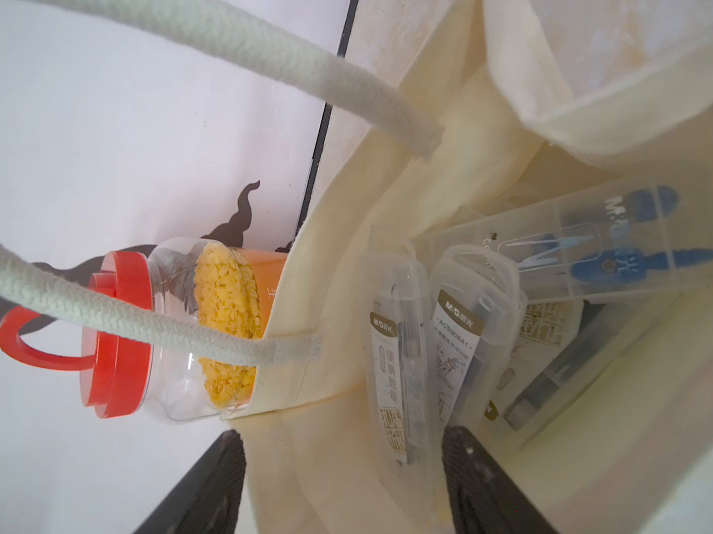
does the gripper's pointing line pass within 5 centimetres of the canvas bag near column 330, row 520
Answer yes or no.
No.

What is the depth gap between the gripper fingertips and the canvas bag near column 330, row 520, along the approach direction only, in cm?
The canvas bag near column 330, row 520: 2.7 centimetres.

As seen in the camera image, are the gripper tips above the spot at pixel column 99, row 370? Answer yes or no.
No.

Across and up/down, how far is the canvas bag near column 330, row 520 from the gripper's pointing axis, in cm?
Move the gripper 0.4 centimetres left and 8.6 centimetres down.

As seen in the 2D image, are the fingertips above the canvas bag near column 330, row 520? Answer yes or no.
Yes.

